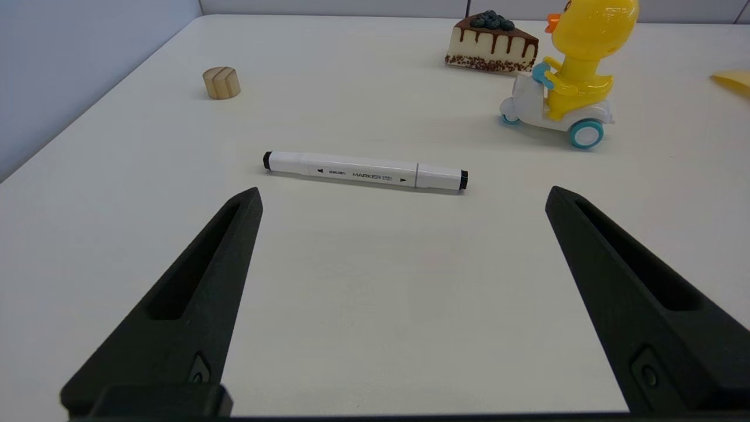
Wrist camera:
Give me the width of the small wooden cylinder, please. A rough figure will do.
Answer: 3 cm
dist the yellow duck toy near (595, 24) to the marker near (399, 173)? A rough figure will do.
Answer: 17 cm
